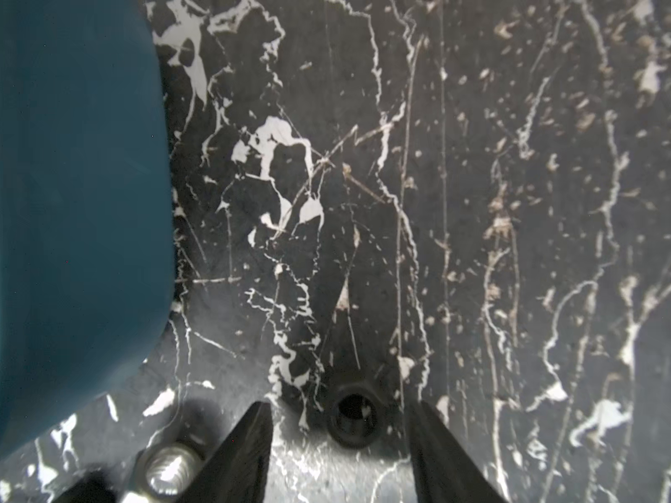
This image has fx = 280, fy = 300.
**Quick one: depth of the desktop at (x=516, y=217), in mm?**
100 mm

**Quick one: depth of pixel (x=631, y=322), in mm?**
96 mm

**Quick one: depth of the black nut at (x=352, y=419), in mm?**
103 mm

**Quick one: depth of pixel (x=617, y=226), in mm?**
97 mm

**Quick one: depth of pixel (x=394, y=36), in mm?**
105 mm

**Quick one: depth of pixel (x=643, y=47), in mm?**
97 mm

